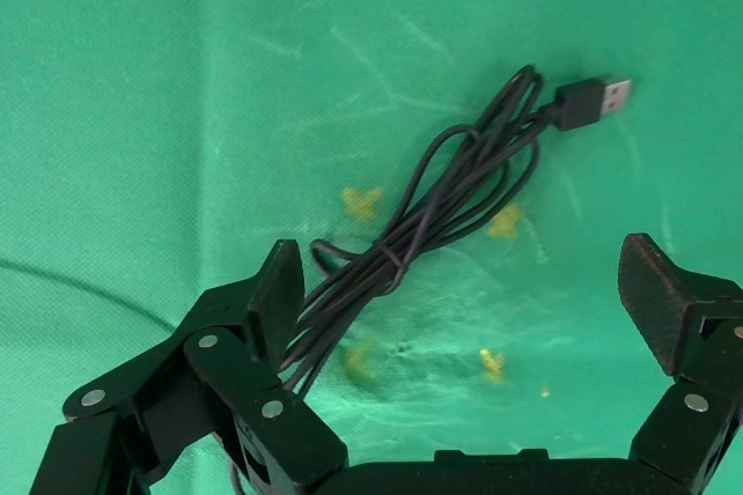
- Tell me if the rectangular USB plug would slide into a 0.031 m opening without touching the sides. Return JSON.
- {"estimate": true}
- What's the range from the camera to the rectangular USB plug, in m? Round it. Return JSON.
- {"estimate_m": 0.18}
